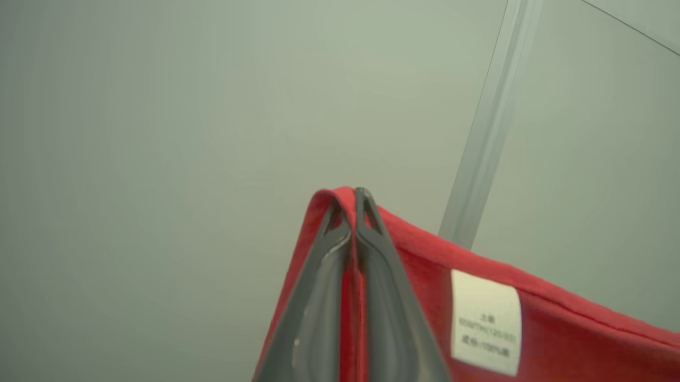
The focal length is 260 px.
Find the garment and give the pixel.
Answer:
(424, 286)

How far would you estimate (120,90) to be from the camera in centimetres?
35.1

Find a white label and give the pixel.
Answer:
[484,321]

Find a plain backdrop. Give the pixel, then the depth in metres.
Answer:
[159,132], 0.367 metres

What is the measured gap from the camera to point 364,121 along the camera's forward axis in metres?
0.41

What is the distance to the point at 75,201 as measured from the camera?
353mm

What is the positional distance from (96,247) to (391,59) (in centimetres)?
52.6

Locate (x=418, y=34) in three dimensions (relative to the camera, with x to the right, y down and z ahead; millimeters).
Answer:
(127, -240, 411)

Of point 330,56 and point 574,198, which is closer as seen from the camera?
point 330,56

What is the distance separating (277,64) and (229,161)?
16.0 centimetres

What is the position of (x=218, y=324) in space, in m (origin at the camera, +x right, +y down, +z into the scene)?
(-0.191, 0.223, 0.402)

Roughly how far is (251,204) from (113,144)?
209 millimetres

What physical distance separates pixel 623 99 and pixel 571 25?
0.631 ft

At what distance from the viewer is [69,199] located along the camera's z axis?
0.35m

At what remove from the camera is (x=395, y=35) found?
1.328ft

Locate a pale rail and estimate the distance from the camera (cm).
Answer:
[489,132], 44.9 cm

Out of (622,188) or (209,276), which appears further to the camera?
(622,188)

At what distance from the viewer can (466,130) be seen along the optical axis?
0.45m

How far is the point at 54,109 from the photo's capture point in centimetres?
33.9

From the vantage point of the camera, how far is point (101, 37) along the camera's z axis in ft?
1.11
